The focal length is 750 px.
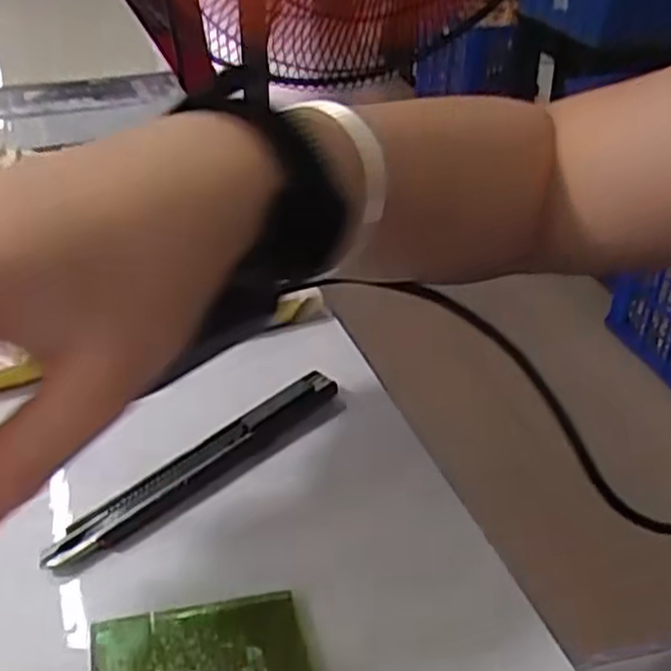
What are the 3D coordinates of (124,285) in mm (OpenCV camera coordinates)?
(-49, -11, 179)

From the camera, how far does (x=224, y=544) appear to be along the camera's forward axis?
268 millimetres

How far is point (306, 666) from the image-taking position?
0.225m

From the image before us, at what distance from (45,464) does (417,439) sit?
0.543ft

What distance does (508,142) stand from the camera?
1.010 feet

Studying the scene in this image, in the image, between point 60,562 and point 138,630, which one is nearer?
point 138,630

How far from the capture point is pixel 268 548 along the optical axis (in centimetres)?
26.7

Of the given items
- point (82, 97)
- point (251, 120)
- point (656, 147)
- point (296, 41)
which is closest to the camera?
point (251, 120)

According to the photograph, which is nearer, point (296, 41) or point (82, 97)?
point (82, 97)

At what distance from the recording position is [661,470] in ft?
3.848

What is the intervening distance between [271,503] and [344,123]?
13.8 cm

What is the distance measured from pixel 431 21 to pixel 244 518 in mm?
662

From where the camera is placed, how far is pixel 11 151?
495mm

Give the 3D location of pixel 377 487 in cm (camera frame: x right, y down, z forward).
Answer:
(1.7, 6.0, 29.4)

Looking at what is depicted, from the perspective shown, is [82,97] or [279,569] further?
[82,97]

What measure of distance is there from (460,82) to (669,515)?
139.4 cm

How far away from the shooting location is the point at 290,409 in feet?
1.030

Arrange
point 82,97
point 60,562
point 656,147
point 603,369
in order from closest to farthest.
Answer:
1. point 60,562
2. point 656,147
3. point 82,97
4. point 603,369

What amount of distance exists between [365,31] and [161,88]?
0.222m

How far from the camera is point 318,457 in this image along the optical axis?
0.302 metres

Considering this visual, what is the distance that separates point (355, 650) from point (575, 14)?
6.927ft

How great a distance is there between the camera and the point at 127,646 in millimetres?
229

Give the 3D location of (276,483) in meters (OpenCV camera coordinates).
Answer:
(-0.023, 0.057, 0.289)
